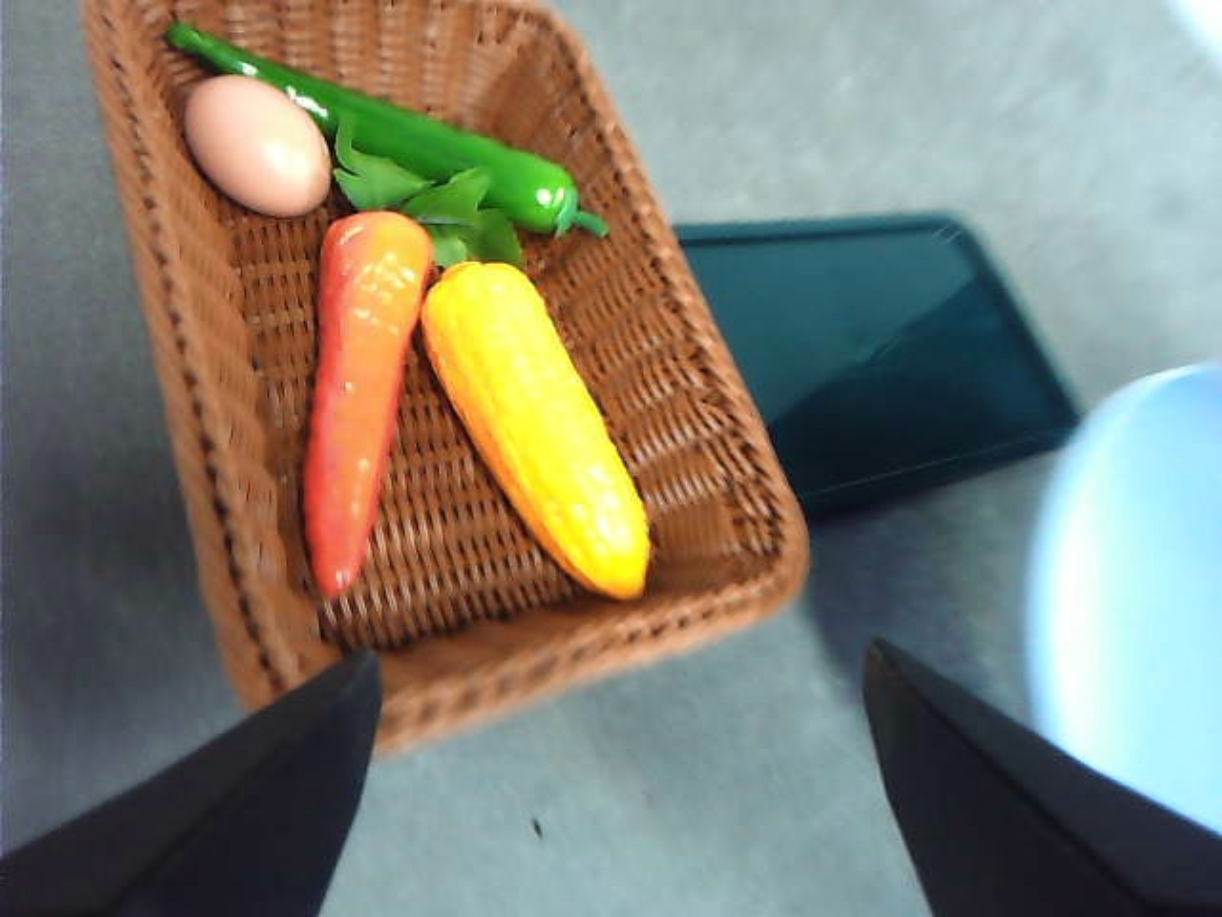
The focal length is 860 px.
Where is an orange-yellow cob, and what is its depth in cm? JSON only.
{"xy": [533, 423], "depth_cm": 30.7}
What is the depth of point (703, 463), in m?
0.340
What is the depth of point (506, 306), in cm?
31.8
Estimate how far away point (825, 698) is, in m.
0.370
